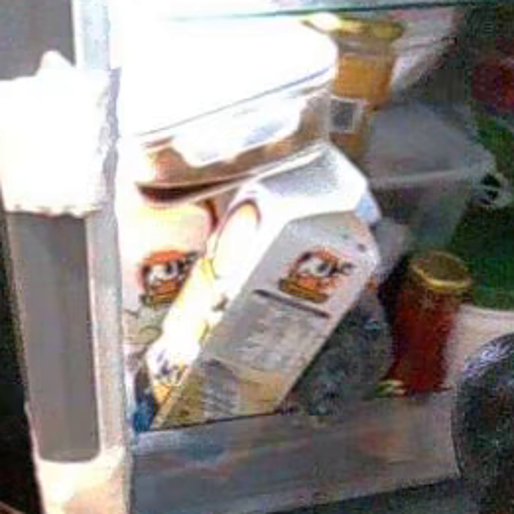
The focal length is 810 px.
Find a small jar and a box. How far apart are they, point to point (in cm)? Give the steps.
Small jar: at (436, 284), depth ≈ 49.3 cm
Box: at (288, 262), depth ≈ 44.6 cm
Gap in the image plane ≈ 9.9 cm
Depth gap = 49.3 - 44.6 = 4.7 cm
Total distance = √(gap in the image plane² + depth gap²) = √(9.9² + 4.7²) = 11.0 cm
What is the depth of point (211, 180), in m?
0.441
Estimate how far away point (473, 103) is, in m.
0.577
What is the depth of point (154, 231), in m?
0.499
